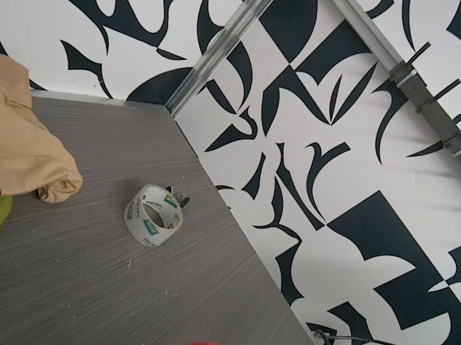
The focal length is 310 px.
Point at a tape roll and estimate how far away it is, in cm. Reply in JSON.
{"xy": [148, 221], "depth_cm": 47.7}
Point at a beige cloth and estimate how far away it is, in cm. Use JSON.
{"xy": [26, 158], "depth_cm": 37.0}
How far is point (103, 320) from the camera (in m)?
0.39
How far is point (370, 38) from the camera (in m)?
0.59
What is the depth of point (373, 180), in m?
0.65
